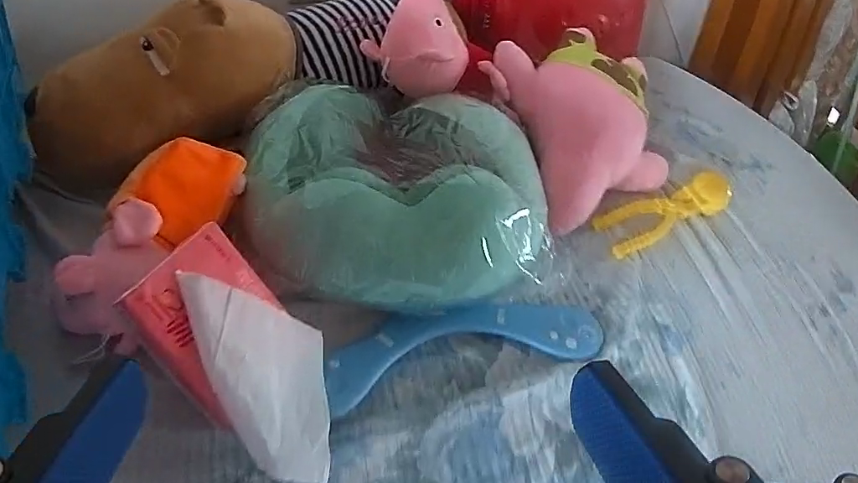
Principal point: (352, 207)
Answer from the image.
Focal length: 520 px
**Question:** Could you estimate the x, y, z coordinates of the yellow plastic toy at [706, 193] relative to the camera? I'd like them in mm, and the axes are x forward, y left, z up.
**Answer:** (480, -394, 21)

